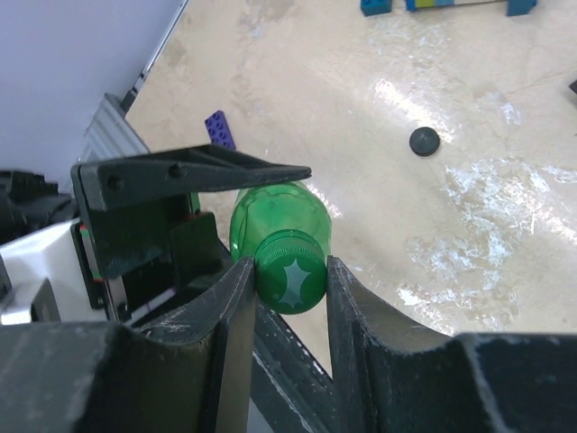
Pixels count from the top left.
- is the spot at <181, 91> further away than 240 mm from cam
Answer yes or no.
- yes
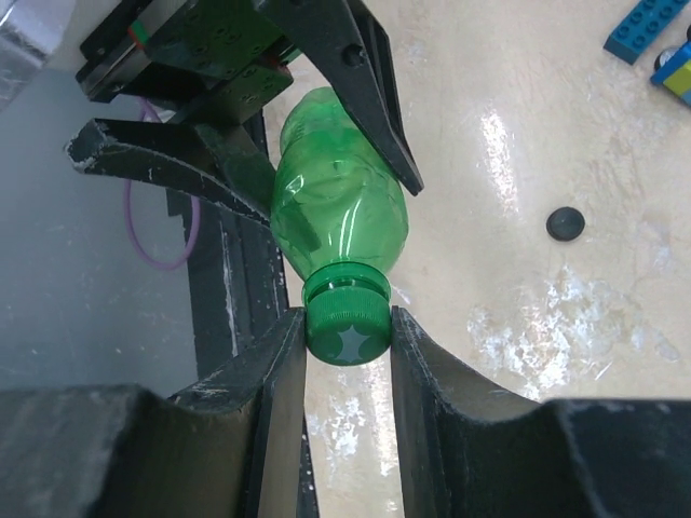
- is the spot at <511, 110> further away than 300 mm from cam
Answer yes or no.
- yes
